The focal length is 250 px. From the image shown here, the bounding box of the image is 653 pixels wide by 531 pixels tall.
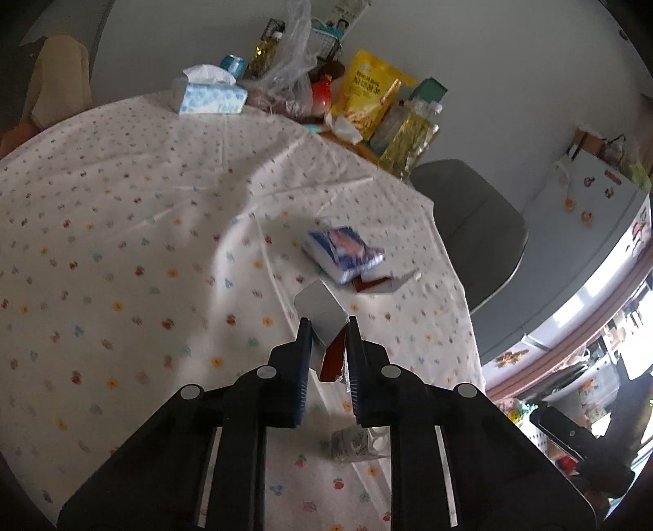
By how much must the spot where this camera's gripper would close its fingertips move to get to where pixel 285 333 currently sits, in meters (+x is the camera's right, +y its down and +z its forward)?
(-0.028, 0.015, 0.035)

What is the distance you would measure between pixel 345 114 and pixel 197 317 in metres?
0.740

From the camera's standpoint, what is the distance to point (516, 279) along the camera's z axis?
924 millimetres

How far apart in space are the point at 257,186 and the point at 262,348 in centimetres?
17.7

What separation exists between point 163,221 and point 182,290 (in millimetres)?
71

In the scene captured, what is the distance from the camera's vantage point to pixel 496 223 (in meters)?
0.650

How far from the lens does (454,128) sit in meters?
0.829

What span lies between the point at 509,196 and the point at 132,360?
1.361 m

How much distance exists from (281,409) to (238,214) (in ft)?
0.585

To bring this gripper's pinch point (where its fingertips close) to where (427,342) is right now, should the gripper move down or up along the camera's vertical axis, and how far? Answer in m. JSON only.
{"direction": "down", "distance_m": 0.047}

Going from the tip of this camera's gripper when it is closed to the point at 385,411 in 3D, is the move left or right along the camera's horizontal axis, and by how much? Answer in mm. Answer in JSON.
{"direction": "right", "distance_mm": 18}

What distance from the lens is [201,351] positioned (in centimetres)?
12.8

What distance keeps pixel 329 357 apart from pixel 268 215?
0.168 meters

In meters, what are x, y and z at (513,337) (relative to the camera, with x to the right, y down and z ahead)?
(0.816, 0.331, 0.834)

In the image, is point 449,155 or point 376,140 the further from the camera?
point 449,155

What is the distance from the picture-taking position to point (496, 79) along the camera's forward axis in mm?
640

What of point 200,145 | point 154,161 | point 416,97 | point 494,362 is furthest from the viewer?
point 494,362

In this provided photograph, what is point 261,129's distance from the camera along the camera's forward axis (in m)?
0.420

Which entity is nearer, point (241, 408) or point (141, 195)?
point (241, 408)

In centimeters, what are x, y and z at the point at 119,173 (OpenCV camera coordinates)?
(-21.1, -8.9, 17.9)

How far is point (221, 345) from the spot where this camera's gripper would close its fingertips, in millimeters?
66

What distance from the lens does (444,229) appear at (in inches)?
29.58

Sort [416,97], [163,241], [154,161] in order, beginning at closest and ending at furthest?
[163,241]
[154,161]
[416,97]

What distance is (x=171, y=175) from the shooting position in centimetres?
21.5

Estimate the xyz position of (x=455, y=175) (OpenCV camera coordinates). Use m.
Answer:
(0.435, -0.287, 0.730)

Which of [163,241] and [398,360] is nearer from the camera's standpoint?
[163,241]

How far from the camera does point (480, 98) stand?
0.717 meters
